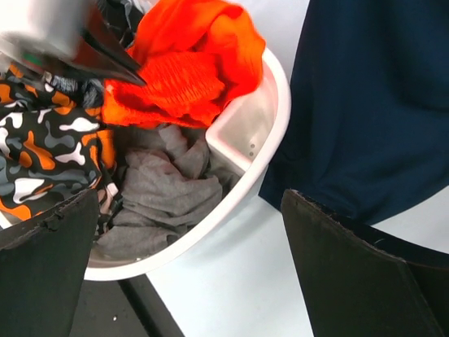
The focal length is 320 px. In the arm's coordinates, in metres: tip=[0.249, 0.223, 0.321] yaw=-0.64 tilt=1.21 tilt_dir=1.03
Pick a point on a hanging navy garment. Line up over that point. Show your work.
Hanging navy garment: at (368, 75)
Going straight down, the gripper lands at: (251, 232)
Gap right in the image ≈ 0.126 m
Gap up in the image ≈ 0.119 m
Image right, in the arm's axes = (cos(yaw), sin(yaw)) = (cos(-0.64), sin(-0.64)) = (0.802, -0.597)
Image up, in the arm's axes = (-sin(yaw), cos(yaw)) = (0.597, 0.802)
Move = gap right * image right + gap up * image up = 0.126 * (0.802, -0.597) + 0.119 * (0.597, 0.802) = (0.172, 0.020) m
Target = tip + move = (0.249, 0.223) + (0.172, 0.020) = (0.421, 0.243) m
Distance to move = sqrt(0.172^2 + 0.020^2) = 0.173 m
Already lined up (within 0.02 m)? 0.173 >= 0.02, so no
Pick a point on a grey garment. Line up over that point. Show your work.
Grey garment: at (165, 193)
Going straight down, the gripper lands at: (251, 232)
Gap right in the image ≈ -0.083 m
Gap up in the image ≈ 0.038 m
Image right, in the arm's axes = (cos(yaw), sin(yaw)) = (cos(-0.64), sin(-0.64)) = (0.802, -0.597)
Image up, in the arm's axes = (-sin(yaw), cos(yaw)) = (0.597, 0.802)
Move = gap right * image right + gap up * image up = -0.083 * (0.802, -0.597) + 0.038 * (0.597, 0.802) = (-0.044, 0.080) m
Target = tip + move = (0.249, 0.223) + (-0.044, 0.080) = (0.205, 0.303) m
Distance to move = sqrt((-0.044)^2 + 0.080^2) = 0.091 m
Already lined up (within 0.02 m)? 0.091 >= 0.02, so no
